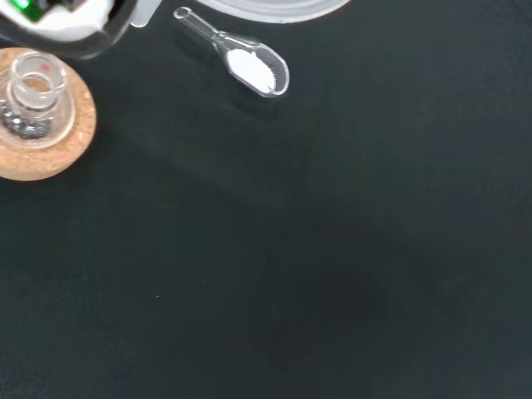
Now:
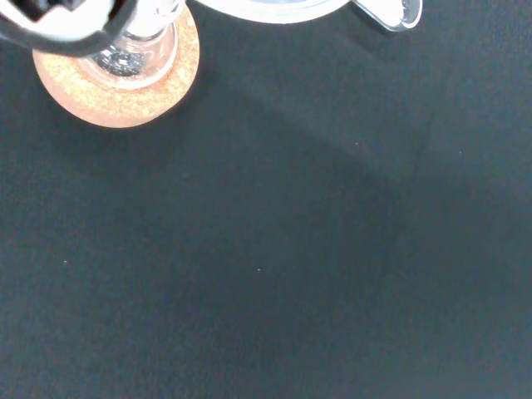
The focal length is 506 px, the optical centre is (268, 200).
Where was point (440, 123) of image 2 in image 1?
[312, 168]
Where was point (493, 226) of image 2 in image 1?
[363, 251]
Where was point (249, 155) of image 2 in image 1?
[145, 198]
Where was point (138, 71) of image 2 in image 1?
[43, 135]
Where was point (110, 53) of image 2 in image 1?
[18, 122]
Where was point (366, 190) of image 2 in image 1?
[250, 225]
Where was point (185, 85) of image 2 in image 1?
[83, 144]
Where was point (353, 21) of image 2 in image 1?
[233, 89]
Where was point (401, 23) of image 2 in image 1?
[271, 92]
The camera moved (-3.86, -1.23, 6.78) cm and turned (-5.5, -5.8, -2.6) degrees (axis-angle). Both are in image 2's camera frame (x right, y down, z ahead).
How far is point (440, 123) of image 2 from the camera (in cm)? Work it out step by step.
Match in image 1: (312, 168)
Lens distortion: small
Corrected for the turn = (312, 168) rotated by (5.5, 5.8, 2.6) degrees = (368, 121)
Shift in x = 368 - 440 = -72 px
Pixels from centre = 368 - 268 = 100 px
Depth = (focal length * move right - pixels from centre * move ahead) / shift = (506 * (-3.86) - 100 * 6.78) / (-72) = (-1953.16 - 678) / (-72) = -2631.16 / (-72) = 36.5 cm
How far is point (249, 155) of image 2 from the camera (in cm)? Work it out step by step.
Match in image 1: (145, 198)
Lens distortion: small
Corrected for the turn = (145, 198) rotated by (5.5, 5.8, 2.6) degrees = (199, 145)
Shift in x = 199 - 249 = -50 px
Pixels from centre = 199 - 268 = -69 px
Depth = (focal length * move right - pixels from centre * move ahead) / shift = (506 * (-3.86) - (-69) * 6.78) / (-50) = (-1953.16 - (-467.82)) / (-50) = -1485.34 / (-50) = 29.7 cm
